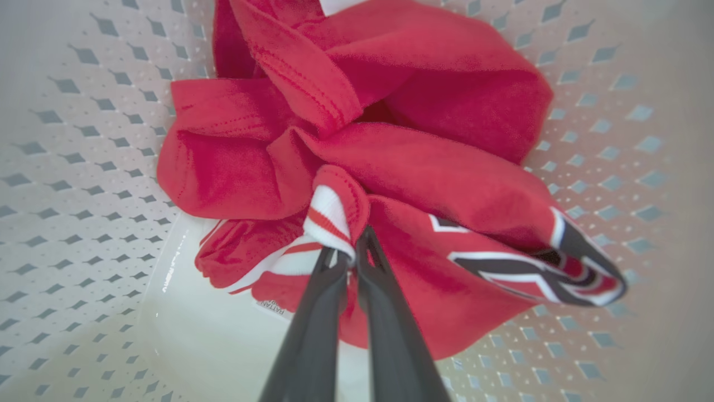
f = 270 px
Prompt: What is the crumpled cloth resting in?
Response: It is resting inside a pale, perforated basket.

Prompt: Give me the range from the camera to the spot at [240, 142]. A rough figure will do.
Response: 6 inches

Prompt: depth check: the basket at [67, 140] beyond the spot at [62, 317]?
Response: no

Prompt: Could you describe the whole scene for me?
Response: The camera looks down into a pale container with rows of small holes in its sides. A crumpled red cloth item with white and black stripes lies inside. Dark gripper fingers reach in from the bottom of the view and appear to be pinching part of the fabric.

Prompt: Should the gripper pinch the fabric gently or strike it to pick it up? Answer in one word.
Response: Gently

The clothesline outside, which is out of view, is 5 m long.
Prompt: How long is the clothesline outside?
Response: The clothesline is 5 m long.

